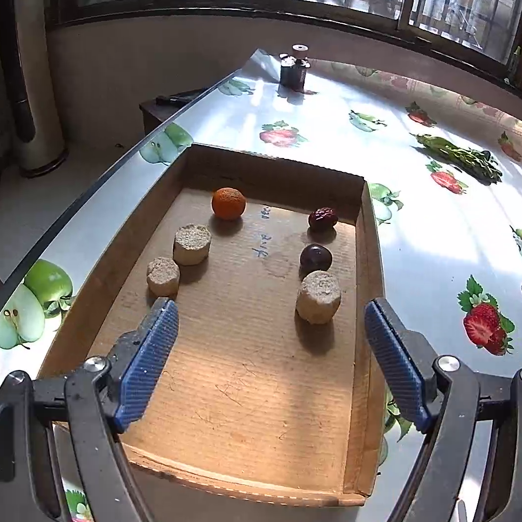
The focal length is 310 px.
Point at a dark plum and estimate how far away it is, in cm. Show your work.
Location: (316, 258)
Opposite edges: (299, 260), (332, 260)
Span in the image = 332 - 299 = 33 px
Physical span ~ 2.8 cm
Depth = focal length * physical span / span in the image = 310 * 2.8 / 33 = 26.3 cm
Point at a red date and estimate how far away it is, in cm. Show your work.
Location: (322, 218)
Opposite edges: (308, 222), (338, 217)
Span in the image = sqrt((338 - 308)**2 + (222 - 217)**2) = 30 px
Physical span ~ 3.0 cm
Depth = focal length * physical span / span in the image = 310 * 3.0 / 30 = 31.0 cm
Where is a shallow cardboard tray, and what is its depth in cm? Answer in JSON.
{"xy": [254, 406], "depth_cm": 17.0}
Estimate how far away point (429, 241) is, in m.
0.307
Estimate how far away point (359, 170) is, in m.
0.395
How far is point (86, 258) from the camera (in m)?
0.230
